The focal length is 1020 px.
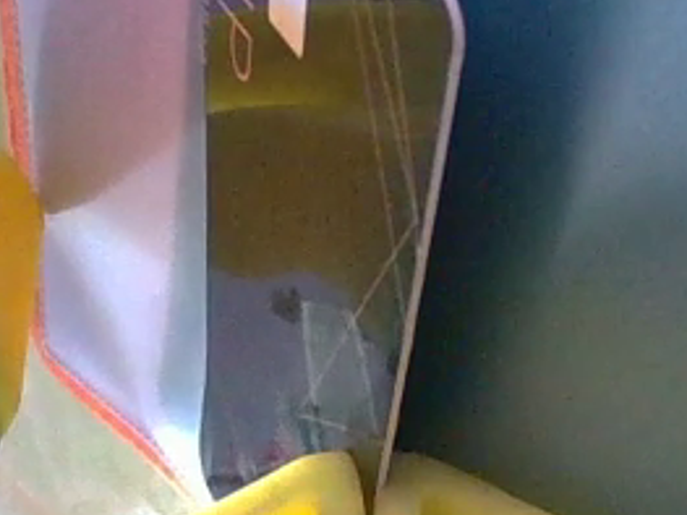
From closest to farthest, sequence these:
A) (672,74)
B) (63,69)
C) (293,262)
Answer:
(672,74) < (293,262) < (63,69)

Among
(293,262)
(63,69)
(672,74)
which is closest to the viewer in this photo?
(672,74)

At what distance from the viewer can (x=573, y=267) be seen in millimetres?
84

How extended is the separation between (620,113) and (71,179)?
10.0 centimetres

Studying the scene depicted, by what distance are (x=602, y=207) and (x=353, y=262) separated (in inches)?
0.90

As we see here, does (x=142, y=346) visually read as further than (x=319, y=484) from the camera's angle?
Yes

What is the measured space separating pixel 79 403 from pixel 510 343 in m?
0.102

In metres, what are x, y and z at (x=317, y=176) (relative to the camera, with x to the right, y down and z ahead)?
(-0.002, -0.008, 0.095)

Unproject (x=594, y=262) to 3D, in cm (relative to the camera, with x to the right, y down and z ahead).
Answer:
(2.0, 0.0, 8.2)

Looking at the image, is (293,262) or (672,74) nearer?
(672,74)

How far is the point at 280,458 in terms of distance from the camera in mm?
111

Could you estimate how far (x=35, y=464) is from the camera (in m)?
0.196

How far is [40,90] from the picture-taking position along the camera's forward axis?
157 millimetres

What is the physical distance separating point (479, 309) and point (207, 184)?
38 mm

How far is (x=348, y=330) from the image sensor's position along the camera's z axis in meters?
0.094

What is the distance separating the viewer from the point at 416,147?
0.263ft

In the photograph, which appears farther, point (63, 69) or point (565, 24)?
point (63, 69)

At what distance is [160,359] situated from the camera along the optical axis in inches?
5.73

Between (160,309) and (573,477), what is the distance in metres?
0.069

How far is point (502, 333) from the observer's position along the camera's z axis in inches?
3.64

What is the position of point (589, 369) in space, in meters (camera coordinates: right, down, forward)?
(0.020, 0.009, 0.086)

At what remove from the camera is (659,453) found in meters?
0.083
